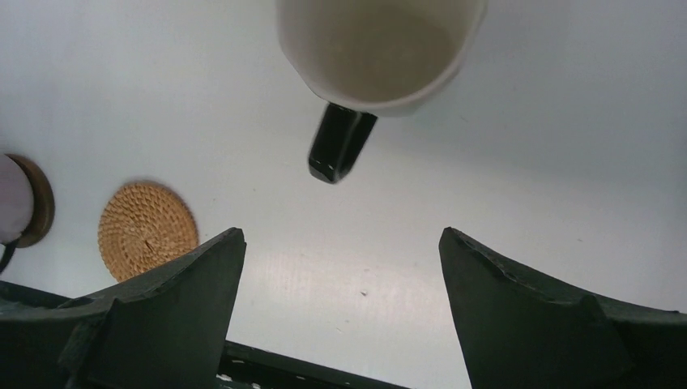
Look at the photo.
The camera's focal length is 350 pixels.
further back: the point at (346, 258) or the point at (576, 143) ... The point at (346, 258).
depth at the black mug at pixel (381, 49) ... 23.6 centimeters.
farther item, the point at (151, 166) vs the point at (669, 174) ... The point at (151, 166).
